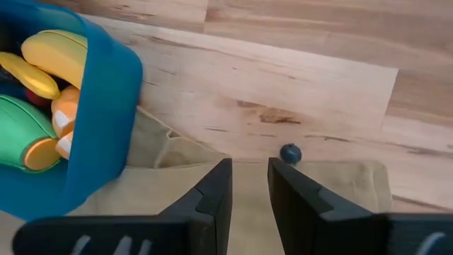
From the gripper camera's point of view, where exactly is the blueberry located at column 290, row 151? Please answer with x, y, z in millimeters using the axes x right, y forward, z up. (43, 167, -17)
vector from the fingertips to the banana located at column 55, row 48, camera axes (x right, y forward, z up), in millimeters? (-137, 54, 76)
